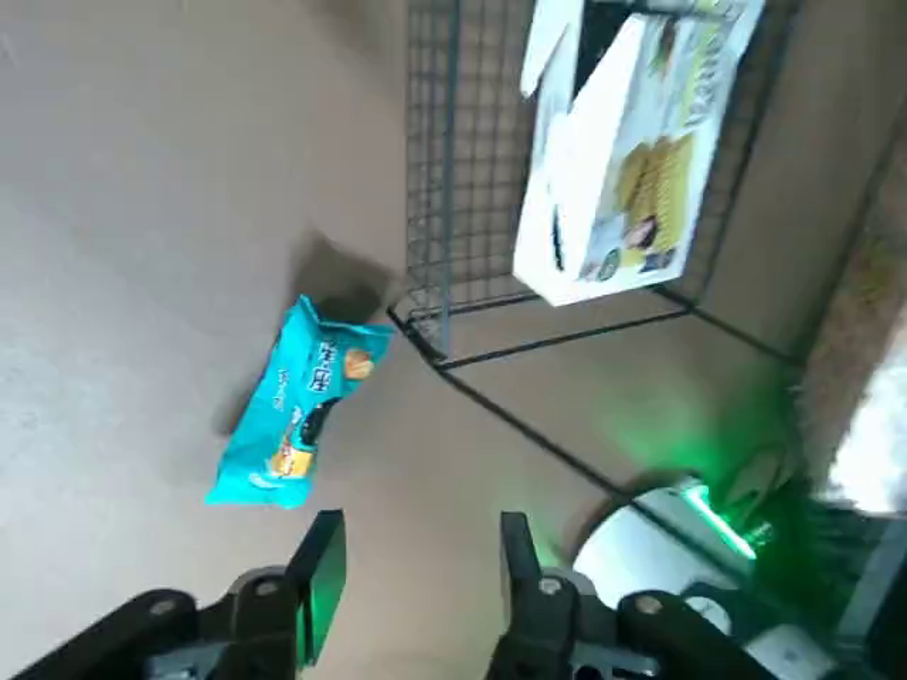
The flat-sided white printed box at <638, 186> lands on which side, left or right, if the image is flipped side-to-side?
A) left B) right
A
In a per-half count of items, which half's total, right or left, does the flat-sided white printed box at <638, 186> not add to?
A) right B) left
B
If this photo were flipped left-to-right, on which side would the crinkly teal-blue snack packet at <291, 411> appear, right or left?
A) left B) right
B
